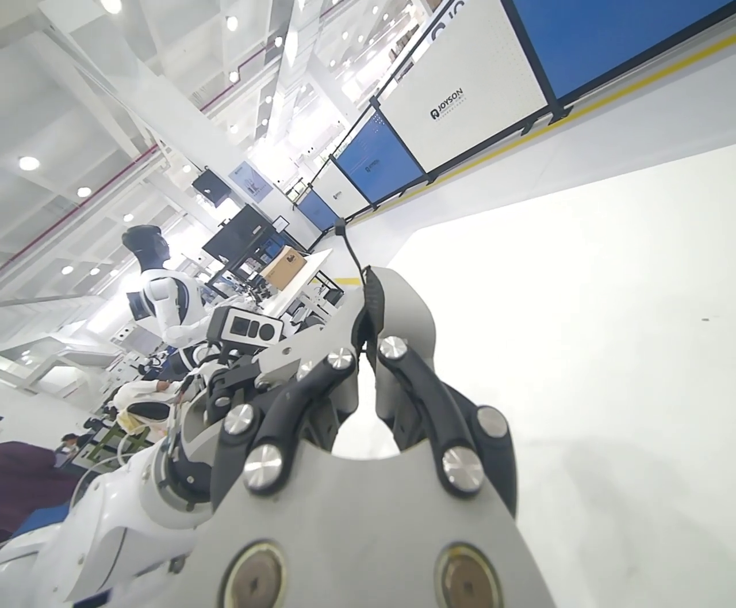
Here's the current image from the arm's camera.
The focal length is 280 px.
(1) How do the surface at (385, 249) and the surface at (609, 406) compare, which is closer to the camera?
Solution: The surface at (609, 406)
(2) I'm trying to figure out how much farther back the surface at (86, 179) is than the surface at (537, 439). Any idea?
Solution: 4229 mm
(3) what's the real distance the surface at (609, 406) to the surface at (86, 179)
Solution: 7021 mm
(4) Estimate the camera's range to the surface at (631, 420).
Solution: 187 mm
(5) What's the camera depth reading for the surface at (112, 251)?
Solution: 4875 mm
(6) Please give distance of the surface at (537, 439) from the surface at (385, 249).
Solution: 2427 mm
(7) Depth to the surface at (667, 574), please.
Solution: 134 mm
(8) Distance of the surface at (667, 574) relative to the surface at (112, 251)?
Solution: 7054 mm
